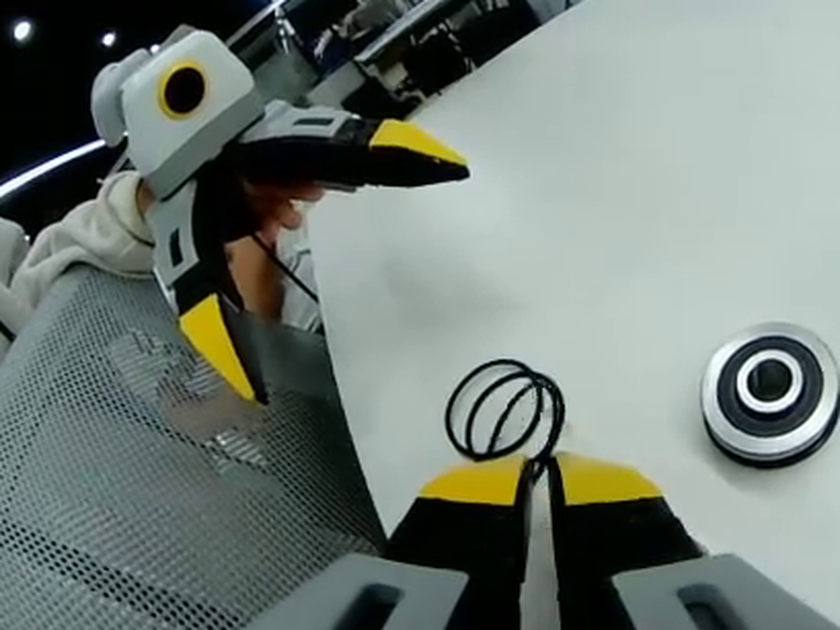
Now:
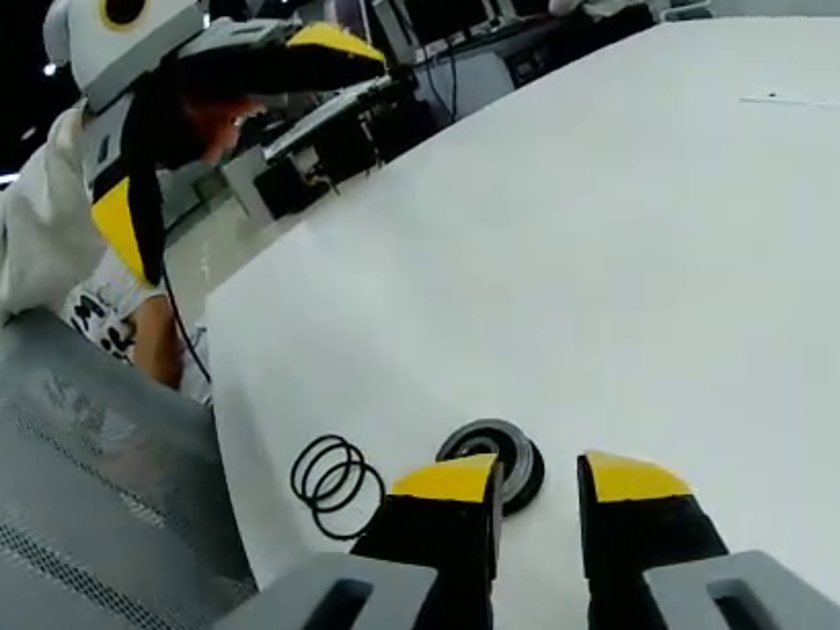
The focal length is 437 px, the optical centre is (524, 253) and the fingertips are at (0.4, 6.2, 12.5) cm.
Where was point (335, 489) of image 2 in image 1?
[515, 427]
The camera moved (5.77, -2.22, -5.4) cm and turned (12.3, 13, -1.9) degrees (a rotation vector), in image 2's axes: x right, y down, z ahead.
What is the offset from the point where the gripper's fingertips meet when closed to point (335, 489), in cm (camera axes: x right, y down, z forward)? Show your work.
Same point in image 1: (515, 427)
Lens distortion: too large to triangulate
Depth ~ 18.2 cm
Right of the camera ~ -9.5 cm
Down from the camera ~ 11.9 cm
From the fingertips = (right, down, depth) - fingertips = (-9.5, 11.9, 18.2) - (0.4, 6.2, 12.5) = (-9.9, 5.7, 5.7) cm
Between the fingers? no
